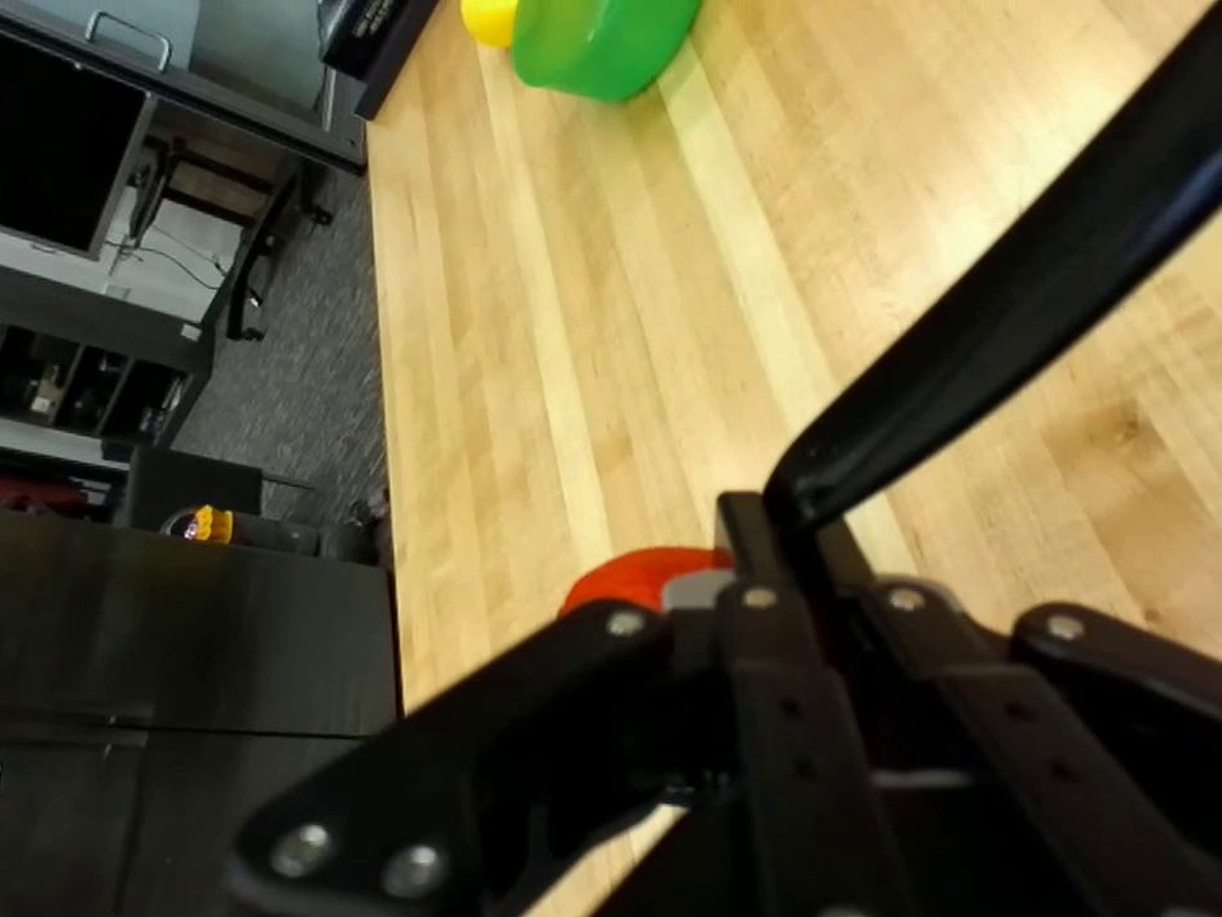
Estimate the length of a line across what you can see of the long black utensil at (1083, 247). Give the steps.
Real span ≈ 1.4 cm
Endpoints: (1035, 201), (1130, 293)
Span in pixels = √((1130 - 1035)² + (293 - 201)²) = 132 px
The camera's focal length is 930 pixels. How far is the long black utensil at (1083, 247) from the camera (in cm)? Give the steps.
Distance from the camera = focal length × real span / span in pixels = 930 × 1.4 / 132 = 9.9 cm
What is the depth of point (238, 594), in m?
2.56
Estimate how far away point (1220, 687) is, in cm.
10.7
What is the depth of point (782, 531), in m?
0.15
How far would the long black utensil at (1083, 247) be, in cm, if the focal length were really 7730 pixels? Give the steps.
Distance from the camera = focal length × real span / span in pixels = 7730 × 1.4 / 132 = 82.0 cm
